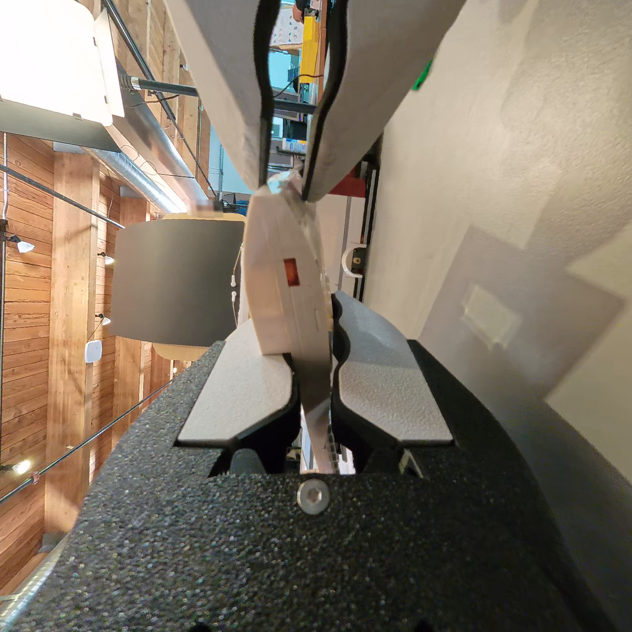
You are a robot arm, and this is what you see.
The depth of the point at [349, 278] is 26.0 centimeters.
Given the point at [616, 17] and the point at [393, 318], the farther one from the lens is the point at [393, 318].
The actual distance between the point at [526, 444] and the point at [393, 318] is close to 11.4 centimeters.
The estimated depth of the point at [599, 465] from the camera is 6.8 centimeters.
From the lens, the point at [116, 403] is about 421.7 centimeters away.
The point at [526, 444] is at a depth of 8.8 centimeters.
